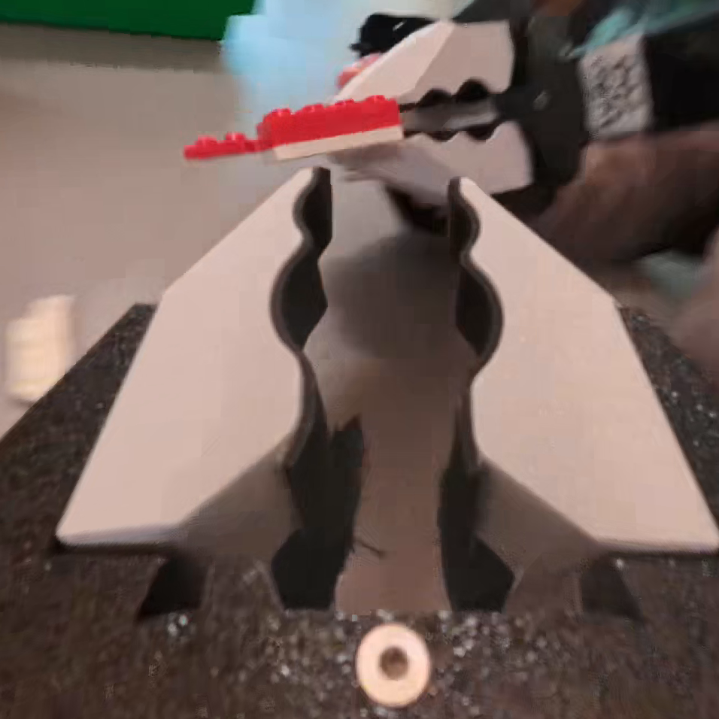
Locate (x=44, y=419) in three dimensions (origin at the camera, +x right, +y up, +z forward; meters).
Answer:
(-0.039, -0.006, 0.080)

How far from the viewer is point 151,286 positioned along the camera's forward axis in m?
0.265

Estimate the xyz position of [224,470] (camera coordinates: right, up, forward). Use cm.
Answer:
(-1.5, -1.1, 7.4)

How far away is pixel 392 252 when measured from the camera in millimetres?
337

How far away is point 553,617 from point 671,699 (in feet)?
0.033

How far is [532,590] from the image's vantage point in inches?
2.59

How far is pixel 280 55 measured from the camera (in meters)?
0.522

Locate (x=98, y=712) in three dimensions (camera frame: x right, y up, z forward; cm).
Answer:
(-2.0, -2.6, 5.4)

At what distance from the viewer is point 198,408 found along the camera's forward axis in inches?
3.17

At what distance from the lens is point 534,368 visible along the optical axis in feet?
0.275

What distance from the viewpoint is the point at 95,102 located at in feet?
1.196

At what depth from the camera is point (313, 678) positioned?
0.055 meters

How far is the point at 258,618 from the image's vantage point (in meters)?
0.058
